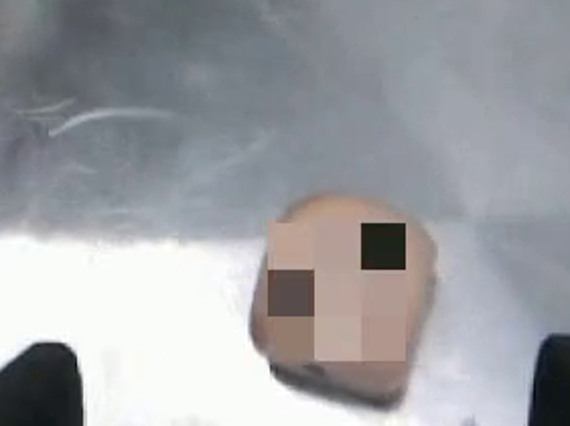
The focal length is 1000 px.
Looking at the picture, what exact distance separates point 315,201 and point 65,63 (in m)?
0.07

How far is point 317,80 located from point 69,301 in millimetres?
72

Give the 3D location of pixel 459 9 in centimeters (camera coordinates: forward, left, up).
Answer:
(22.6, -4.0, 4.6)

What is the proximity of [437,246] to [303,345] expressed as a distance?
3.8 centimetres

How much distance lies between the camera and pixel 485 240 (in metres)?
0.21

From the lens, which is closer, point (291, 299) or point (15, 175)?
point (291, 299)

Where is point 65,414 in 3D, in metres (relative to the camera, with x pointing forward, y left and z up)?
(0.112, 0.024, -0.022)

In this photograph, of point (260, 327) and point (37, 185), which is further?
point (37, 185)

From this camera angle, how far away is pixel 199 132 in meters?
0.22

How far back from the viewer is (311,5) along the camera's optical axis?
22.8cm

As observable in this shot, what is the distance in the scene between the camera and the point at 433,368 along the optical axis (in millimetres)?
198

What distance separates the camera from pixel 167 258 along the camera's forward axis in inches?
8.16

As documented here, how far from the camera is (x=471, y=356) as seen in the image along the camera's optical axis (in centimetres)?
19.9

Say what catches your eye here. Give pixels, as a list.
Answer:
- die (347, 295)

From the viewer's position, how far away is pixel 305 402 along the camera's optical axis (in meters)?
0.20

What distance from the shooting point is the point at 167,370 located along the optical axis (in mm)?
199

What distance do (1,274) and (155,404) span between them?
43mm

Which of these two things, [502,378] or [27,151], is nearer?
[502,378]
